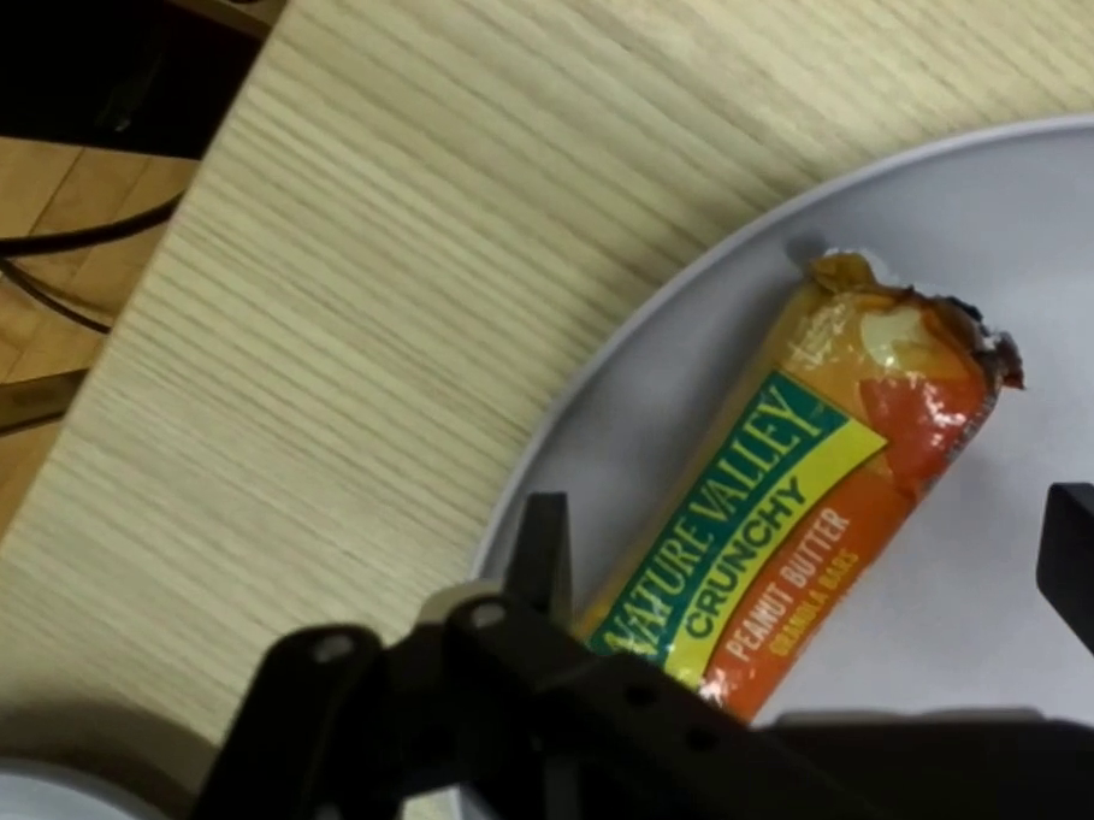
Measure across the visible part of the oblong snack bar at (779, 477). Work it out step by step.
Actual size ≈ 3.8 cm
Endpoints: (710, 432), (884, 545)
Apparent size = √((884 - 710)² + (545 - 432)²) = 207 px
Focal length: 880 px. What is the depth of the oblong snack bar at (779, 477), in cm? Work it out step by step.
Distance from the camera = focal length · actual size / apparent size = 880 · 3.8 / 207 = 16.2 cm
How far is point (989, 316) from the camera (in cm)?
17.9
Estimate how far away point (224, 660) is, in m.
0.206
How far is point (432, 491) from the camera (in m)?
0.195
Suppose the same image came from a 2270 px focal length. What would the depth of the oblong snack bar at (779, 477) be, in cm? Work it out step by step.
Distance from the camera = focal length · actual size / apparent size = 2270 · 3.8 / 207 = 41.7 cm
